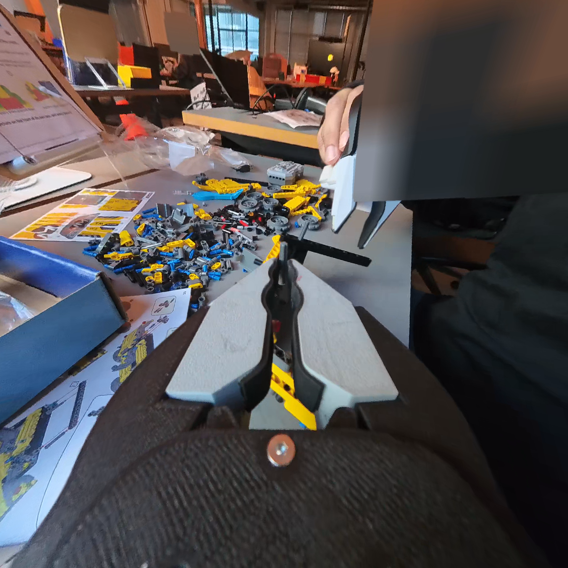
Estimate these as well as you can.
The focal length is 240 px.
The sticker sheet at pixel (89, 215) nearer to the lens than the blue box at pixel (55, 332)?
Answer: No
How far is it from the spot at (69, 319) over to the blue box at pixel (55, 332)? Use cm. Digits only.
Answer: 1.1
What's the z-distance of the spot at (1, 146) from the camera? Use cm. Digits only.
Answer: 31.6
How long would a straight line from the sticker sheet at pixel (89, 215) to the spot at (470, 358) be? Use cm. Digits only.
Answer: 55.3
